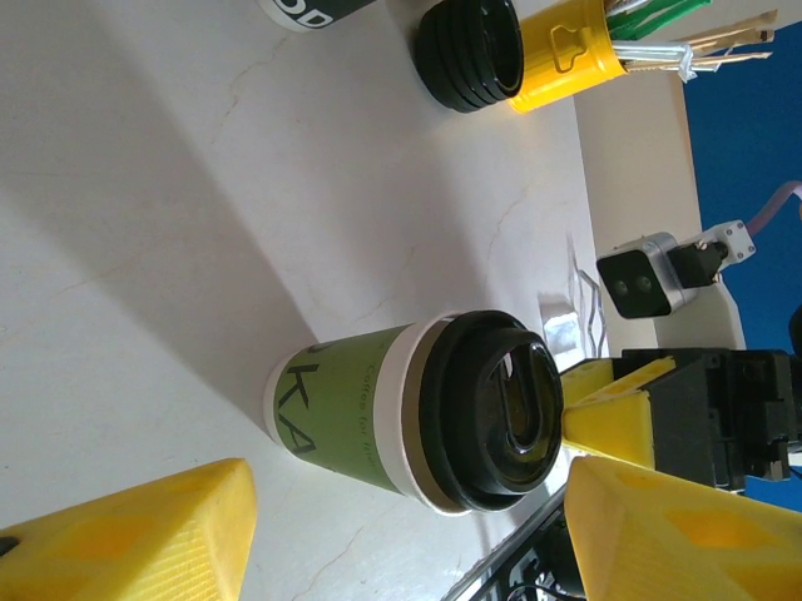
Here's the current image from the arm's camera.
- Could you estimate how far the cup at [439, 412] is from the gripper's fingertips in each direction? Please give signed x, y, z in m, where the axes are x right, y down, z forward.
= 0.013, 0.009, 0.099
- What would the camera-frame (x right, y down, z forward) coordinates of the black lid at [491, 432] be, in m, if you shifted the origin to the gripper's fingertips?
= 0.034, 0.018, 0.102
